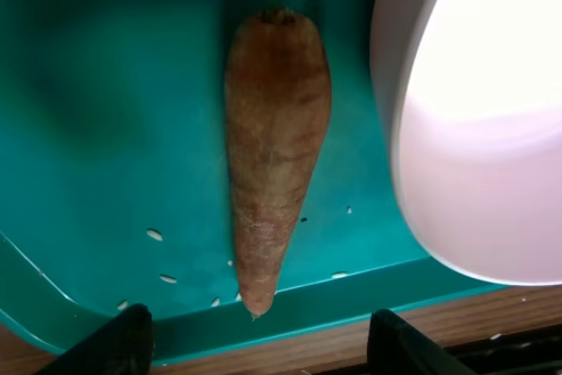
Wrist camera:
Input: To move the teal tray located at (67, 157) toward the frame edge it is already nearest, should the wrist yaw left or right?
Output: right
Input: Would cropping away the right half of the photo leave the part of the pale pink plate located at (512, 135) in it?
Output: no
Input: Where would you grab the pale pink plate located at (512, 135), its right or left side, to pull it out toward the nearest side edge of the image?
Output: right
